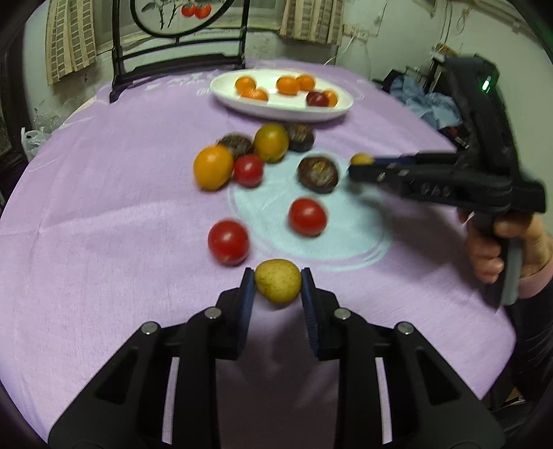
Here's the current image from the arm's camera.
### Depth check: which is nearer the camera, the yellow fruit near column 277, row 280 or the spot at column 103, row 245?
The yellow fruit near column 277, row 280.

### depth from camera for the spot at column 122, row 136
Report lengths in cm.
Approximately 22.3 cm.

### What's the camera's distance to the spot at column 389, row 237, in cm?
Approximately 17.3 cm.

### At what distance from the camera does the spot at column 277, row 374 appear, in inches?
Approximately 3.9 in.

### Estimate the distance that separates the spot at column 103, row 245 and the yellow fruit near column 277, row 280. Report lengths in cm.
Approximately 14.5 cm.

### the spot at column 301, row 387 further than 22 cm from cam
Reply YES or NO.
NO.

